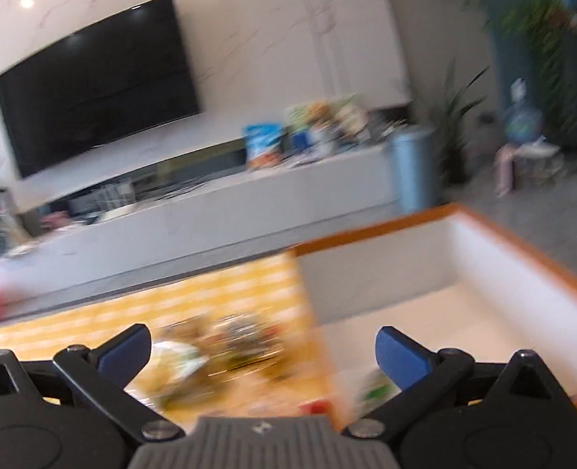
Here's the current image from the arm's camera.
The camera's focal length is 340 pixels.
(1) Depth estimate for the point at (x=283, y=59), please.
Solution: 1.70 metres
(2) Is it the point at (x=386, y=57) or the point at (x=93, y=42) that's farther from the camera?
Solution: the point at (x=386, y=57)
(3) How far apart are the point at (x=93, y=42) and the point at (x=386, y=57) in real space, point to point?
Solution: 1.59 metres
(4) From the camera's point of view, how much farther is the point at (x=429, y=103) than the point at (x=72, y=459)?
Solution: 1.84 metres
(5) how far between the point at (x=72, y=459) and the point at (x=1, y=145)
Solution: 2.36 metres
